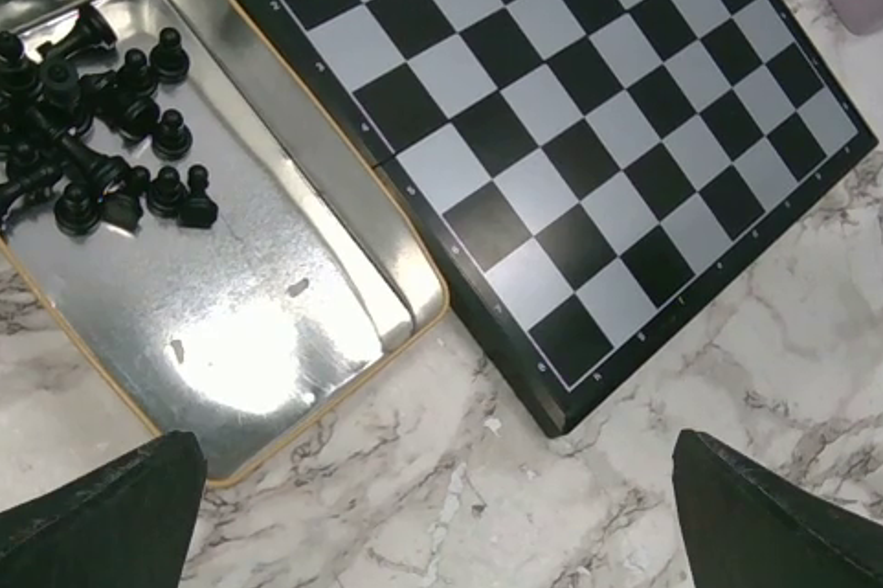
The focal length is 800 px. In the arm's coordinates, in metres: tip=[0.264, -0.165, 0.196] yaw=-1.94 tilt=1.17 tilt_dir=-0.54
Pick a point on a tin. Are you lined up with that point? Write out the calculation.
Tin: pixel (259, 329)
Spot straight below the gripper: (280, 508)
Error right in the picture ≈ -0.013 m
Error up in the picture ≈ 0.071 m
Picture right, in the arm's axes = (cos(yaw), sin(yaw)) = (cos(-1.94), sin(-1.94)) = (-0.361, -0.933)
Picture up, in the arm's axes = (-sin(yaw), cos(yaw)) = (0.933, -0.361)
Move = error right × picture right + error up × picture up = -0.013 × (-0.361, -0.933) + 0.071 × (0.933, -0.361) = (0.071, -0.014) m
Goal = tip + move = (0.264, -0.165) + (0.071, -0.014) = (0.335, -0.179) m
Length of the move = √(0.071² + (-0.014)²) = 0.072 m
Lined up (within 0.02 m)? 0.072 ≥ 0.02, so no
